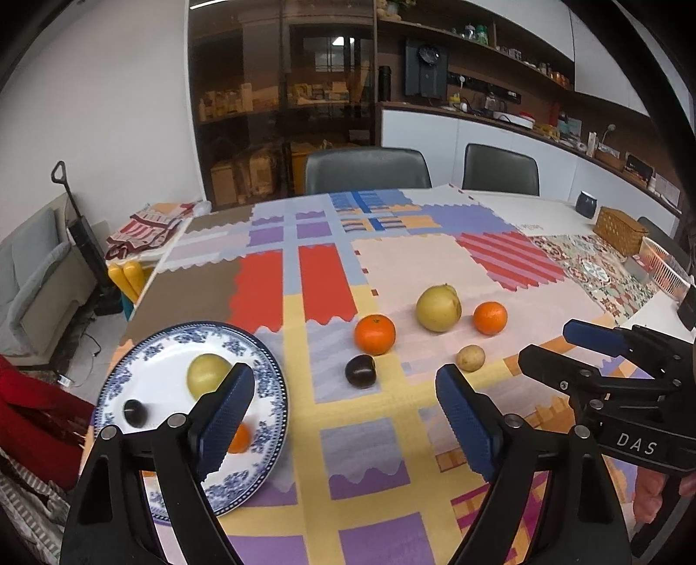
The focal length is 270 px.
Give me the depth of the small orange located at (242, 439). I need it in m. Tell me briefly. Maybe 0.172 meters.
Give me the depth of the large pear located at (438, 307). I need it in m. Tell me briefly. Maybe 0.258 meters.
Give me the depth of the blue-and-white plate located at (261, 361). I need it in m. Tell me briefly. Maybe 0.243 meters.
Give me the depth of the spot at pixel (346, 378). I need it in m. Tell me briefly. Maybe 0.229 meters.
